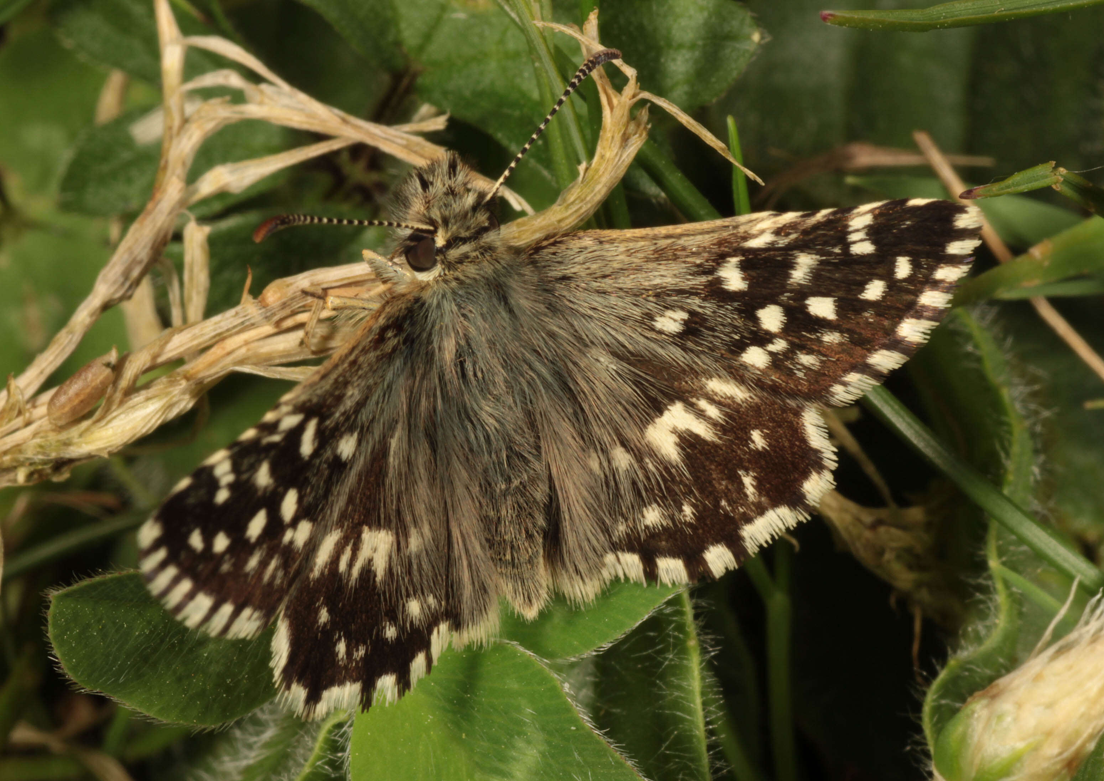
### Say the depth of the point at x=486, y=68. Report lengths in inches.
1.6 in

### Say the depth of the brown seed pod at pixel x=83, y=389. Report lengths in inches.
1.5 in

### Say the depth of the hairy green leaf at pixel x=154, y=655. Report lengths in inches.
1.4 in

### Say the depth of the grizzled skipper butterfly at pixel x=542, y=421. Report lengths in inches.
1.4 in

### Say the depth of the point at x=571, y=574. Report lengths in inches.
1.4 in

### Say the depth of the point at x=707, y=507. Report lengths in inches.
1.4 in

